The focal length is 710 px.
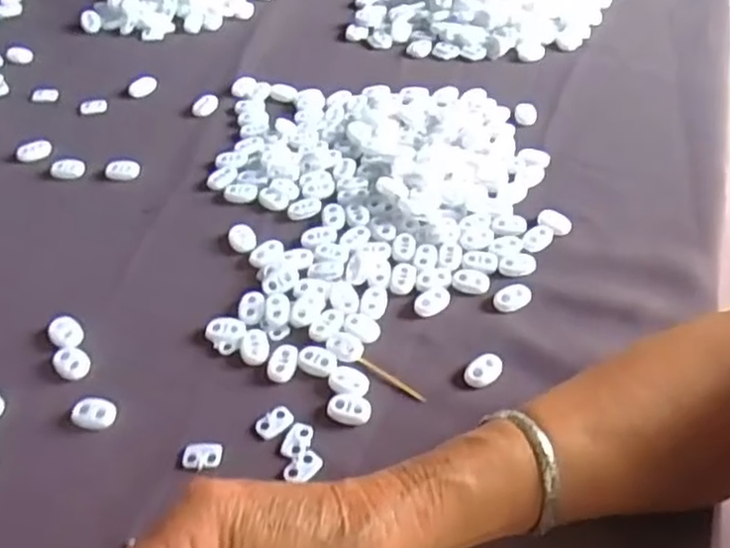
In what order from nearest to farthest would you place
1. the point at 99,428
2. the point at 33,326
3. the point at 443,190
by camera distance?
the point at 99,428 → the point at 33,326 → the point at 443,190

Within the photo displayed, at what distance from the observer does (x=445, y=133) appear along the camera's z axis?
0.527m

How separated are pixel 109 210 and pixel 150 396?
0.536 ft

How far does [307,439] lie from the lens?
37.1 cm

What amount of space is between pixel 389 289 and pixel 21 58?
418 mm

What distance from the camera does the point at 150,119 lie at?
1.863ft

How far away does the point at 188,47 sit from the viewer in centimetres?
64.6

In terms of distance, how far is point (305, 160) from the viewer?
51.4 centimetres

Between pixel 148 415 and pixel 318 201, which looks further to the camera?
pixel 318 201

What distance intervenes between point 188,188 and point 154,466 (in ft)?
0.701

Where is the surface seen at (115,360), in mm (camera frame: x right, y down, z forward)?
(-140, 49, 414)

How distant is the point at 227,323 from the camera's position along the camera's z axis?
1.376 ft

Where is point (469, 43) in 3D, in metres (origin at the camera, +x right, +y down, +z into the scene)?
(0.091, -0.200, 0.614)

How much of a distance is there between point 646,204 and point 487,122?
132mm

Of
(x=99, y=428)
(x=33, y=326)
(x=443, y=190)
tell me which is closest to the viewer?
(x=99, y=428)

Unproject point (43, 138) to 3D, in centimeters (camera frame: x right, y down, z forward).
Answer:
(-23.9, -10.1, 55.1)

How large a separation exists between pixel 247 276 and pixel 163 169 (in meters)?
0.129

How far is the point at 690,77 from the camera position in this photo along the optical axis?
601 millimetres

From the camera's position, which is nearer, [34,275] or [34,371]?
[34,371]

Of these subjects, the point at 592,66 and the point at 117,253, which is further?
the point at 592,66

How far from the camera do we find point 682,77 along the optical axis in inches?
23.72

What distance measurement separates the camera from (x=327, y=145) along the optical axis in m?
0.530

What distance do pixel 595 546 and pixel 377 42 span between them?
0.464 metres
